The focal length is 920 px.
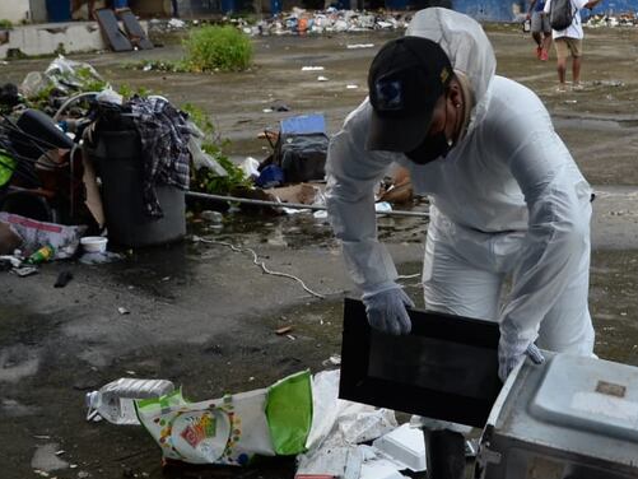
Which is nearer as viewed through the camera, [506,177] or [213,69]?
[506,177]

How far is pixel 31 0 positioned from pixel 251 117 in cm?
2307

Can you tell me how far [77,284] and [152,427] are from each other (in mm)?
2570

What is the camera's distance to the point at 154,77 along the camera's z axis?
16.8 m

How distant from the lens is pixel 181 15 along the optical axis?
117 ft

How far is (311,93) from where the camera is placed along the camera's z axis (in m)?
14.0

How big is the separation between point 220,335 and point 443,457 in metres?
2.21

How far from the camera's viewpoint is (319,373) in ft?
13.7

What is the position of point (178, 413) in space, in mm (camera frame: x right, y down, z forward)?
(-515, 649, 3446)

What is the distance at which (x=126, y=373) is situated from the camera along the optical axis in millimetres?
4503

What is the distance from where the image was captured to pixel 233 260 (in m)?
6.25

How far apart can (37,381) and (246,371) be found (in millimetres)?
995

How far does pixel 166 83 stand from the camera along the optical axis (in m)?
15.8

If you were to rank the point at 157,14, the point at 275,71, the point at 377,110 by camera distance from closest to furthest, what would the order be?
1. the point at 377,110
2. the point at 275,71
3. the point at 157,14

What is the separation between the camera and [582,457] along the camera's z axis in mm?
2137

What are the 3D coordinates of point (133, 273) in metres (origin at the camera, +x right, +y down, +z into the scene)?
(-1.19, 0.23, 6.07)

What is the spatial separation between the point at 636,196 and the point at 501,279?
15.9 ft

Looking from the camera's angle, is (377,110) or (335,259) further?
(335,259)

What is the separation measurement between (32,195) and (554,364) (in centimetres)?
496

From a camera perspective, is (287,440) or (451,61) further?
(287,440)

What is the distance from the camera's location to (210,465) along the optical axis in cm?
348

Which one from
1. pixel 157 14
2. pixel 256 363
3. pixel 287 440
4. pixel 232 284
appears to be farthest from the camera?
pixel 157 14

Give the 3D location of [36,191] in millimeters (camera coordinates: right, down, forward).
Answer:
(-1936, -317, 6601)
